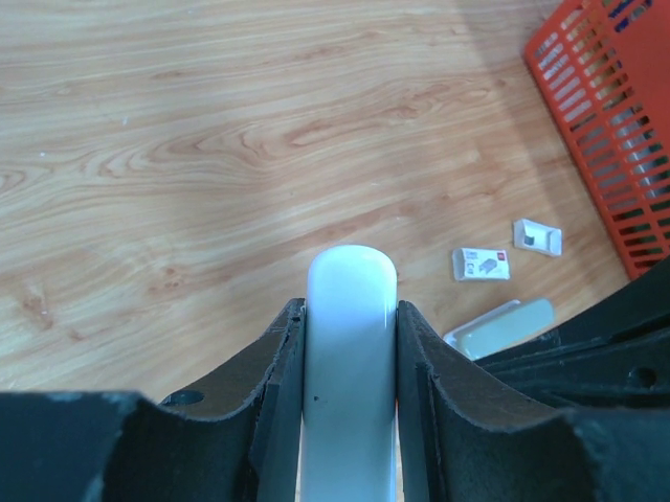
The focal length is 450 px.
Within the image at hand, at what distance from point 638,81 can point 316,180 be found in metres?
0.334

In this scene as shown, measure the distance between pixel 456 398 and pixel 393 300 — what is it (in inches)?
2.24

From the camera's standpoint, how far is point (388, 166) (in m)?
0.452

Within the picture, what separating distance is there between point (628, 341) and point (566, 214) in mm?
401

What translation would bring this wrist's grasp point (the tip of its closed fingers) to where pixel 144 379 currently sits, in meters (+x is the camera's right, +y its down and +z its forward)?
(-0.145, 0.076, 0.188)

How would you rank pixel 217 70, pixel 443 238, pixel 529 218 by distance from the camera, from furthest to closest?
pixel 529 218, pixel 443 238, pixel 217 70

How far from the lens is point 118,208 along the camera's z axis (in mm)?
358

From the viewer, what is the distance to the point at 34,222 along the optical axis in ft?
1.105

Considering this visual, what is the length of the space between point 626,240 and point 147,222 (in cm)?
51.1

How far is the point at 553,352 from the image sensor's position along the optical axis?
0.183 m

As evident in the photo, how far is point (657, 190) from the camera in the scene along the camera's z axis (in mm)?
458

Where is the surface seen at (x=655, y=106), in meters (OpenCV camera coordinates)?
(0.315, -0.142, 0.426)

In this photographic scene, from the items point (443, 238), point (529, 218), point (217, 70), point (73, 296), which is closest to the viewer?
point (73, 296)

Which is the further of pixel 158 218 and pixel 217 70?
pixel 217 70

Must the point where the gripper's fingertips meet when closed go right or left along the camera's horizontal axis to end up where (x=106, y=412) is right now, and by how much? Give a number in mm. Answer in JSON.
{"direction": "left", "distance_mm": 23}

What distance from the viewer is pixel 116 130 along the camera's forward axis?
1.218ft

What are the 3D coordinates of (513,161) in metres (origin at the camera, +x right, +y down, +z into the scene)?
(0.206, -0.103, 0.512)

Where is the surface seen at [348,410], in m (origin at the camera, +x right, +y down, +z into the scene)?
(0.004, 0.043, 0.123)

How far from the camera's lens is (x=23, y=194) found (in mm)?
338

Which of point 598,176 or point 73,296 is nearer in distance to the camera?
point 73,296

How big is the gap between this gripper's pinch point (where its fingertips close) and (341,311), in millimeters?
25

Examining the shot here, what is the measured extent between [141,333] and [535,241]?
39.9 centimetres

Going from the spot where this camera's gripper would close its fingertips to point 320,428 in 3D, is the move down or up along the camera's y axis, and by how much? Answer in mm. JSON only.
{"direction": "down", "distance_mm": 29}

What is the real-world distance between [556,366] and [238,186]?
29.5cm

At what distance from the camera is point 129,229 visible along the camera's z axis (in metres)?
0.357

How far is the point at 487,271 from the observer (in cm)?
44.1
